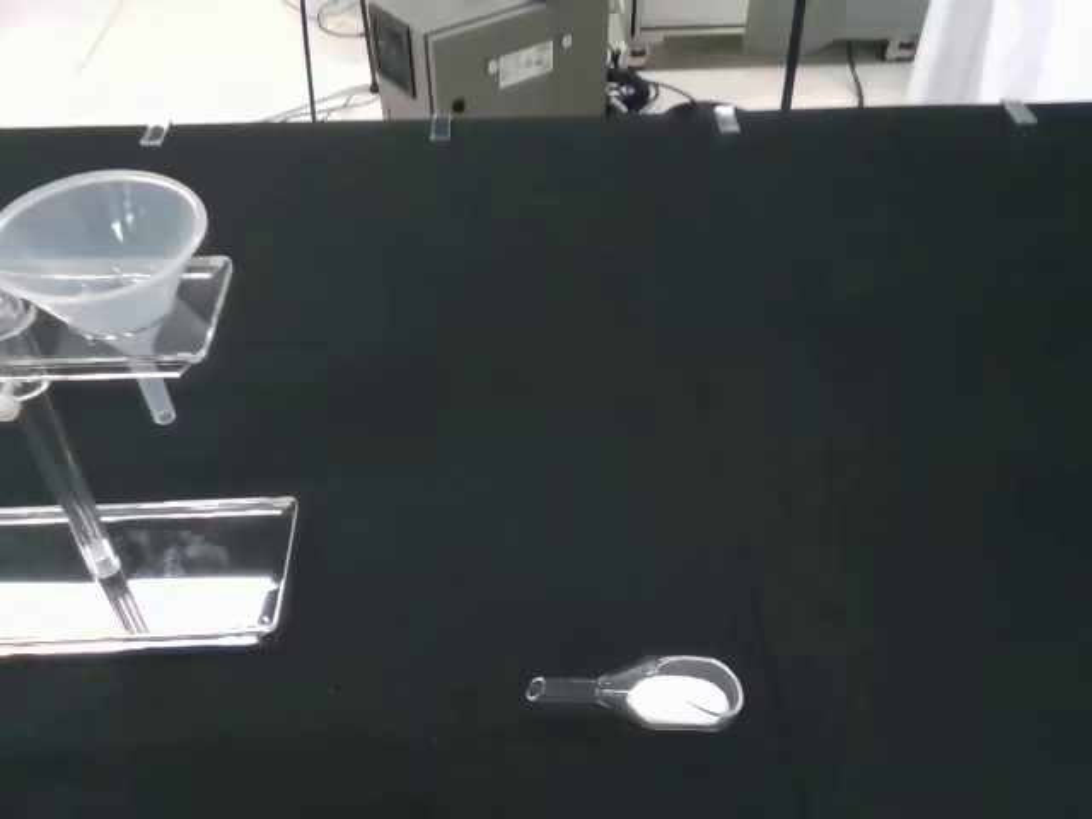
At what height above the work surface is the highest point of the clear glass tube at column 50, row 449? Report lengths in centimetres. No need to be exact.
12
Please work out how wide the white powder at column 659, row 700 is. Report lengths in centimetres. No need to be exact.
2
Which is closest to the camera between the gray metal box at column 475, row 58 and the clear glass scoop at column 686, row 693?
clear glass scoop
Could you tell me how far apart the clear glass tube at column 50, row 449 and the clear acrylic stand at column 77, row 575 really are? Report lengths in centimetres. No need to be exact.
10
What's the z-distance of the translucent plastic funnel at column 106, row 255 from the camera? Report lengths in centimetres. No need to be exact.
47
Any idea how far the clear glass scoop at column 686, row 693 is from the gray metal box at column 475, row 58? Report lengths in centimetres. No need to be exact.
130
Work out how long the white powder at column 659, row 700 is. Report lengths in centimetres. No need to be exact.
5
